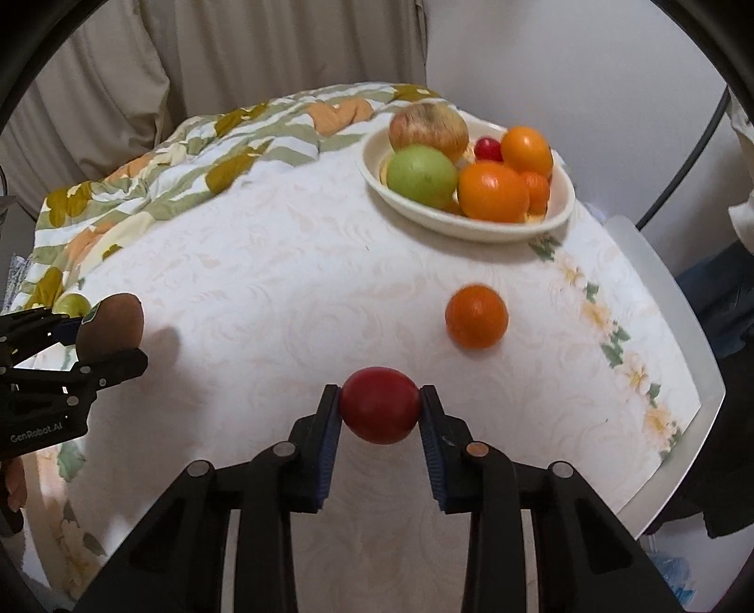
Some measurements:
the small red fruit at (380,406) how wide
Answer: From the image, the width of the small red fruit at (380,406) is estimated at 3.1 centimetres.
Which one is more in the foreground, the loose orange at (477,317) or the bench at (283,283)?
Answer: For the loose orange at (477,317) versus the bench at (283,283), closer to the camera is the loose orange.
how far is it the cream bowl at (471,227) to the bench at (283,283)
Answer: The 3D distance between the cream bowl at (471,227) and the bench at (283,283) comes to 13.4 centimetres.
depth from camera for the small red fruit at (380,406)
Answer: Along the camera's viewing axis, the small red fruit at (380,406) is 10.0 centimetres out.
